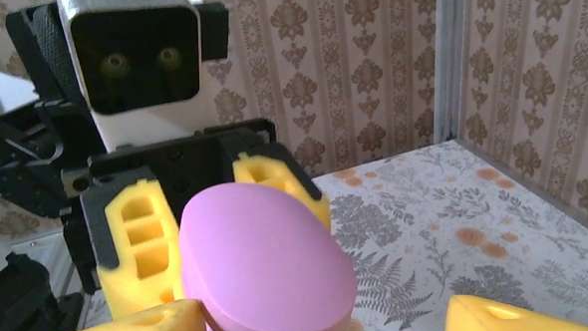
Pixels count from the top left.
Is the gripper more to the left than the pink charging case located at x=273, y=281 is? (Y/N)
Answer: N
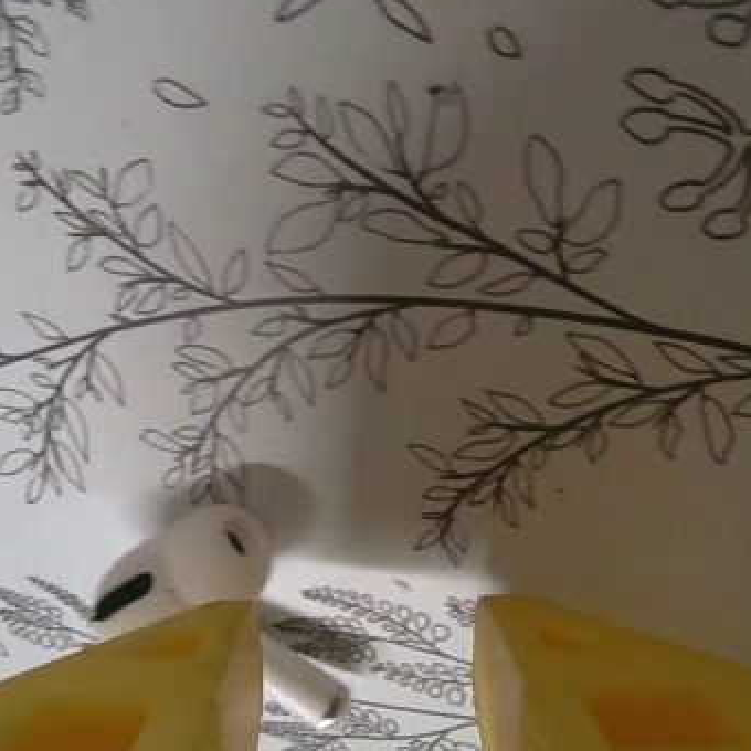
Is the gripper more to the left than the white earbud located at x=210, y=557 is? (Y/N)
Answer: N
